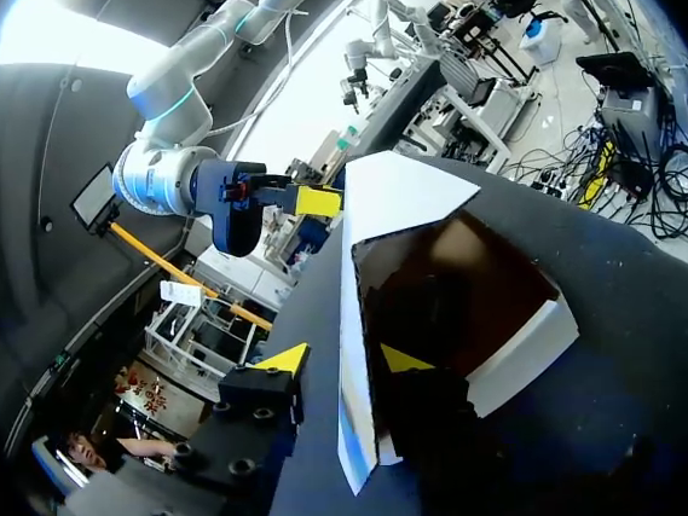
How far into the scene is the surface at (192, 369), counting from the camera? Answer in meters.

2.732 meters

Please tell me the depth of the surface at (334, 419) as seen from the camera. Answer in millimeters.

213 millimeters

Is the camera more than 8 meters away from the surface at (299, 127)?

no

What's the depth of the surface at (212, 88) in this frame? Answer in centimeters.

320.9 centimeters

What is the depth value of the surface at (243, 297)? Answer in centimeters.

399.9 centimeters

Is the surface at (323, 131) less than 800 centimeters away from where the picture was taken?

yes

